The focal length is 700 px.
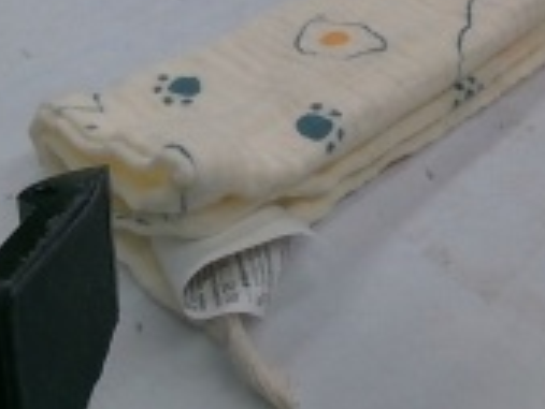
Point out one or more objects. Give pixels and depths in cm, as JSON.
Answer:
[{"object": "white label", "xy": [230, 278], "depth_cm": 17.7}, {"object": "folded cloth", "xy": [362, 101], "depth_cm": 20.4}]

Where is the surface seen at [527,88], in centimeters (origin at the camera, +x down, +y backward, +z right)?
(-4.4, -26.1, 9.5)

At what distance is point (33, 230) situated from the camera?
0.086 metres

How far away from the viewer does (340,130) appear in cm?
19.6

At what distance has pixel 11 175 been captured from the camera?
0.697ft

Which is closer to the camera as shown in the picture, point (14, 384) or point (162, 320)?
point (14, 384)

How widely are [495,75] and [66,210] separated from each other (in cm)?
19.7

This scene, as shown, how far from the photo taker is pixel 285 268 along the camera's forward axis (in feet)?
0.657

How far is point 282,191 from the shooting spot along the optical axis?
0.185 m

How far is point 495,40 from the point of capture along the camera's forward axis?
0.781ft

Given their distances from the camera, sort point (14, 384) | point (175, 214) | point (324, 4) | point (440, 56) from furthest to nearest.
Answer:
point (324, 4)
point (440, 56)
point (175, 214)
point (14, 384)

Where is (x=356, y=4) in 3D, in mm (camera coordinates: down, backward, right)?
(-71, -246, 30)

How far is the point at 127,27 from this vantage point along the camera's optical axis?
26.2 cm

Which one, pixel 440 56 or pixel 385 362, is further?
pixel 440 56

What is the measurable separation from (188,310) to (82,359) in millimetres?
82

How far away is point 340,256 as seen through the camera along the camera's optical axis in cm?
20.4

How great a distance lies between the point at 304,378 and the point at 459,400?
4.0 cm

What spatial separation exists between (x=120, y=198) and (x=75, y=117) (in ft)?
0.083
